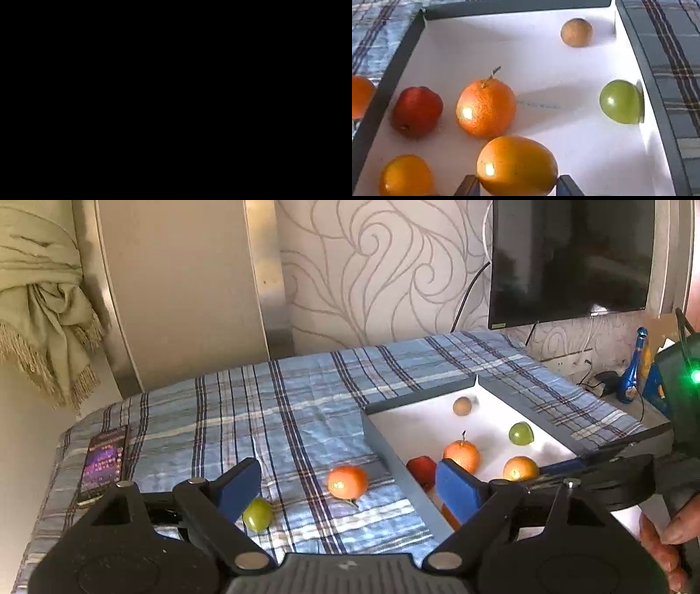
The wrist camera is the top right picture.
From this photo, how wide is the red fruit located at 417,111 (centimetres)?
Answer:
3.2
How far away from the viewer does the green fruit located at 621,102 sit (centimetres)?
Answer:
21.2
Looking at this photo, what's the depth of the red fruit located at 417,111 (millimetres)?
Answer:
223
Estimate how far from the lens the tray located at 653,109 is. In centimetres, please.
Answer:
19.1
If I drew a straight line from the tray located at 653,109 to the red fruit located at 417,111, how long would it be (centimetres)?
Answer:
14.6
